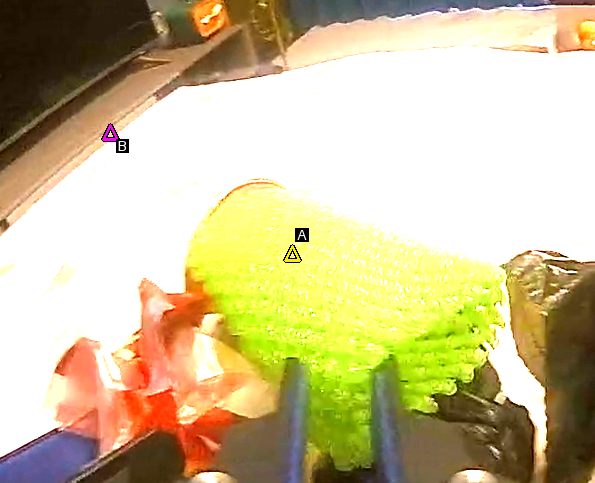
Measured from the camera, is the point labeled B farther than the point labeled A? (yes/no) yes
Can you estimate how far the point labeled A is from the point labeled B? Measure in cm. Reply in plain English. That's roughly 147.1 cm.
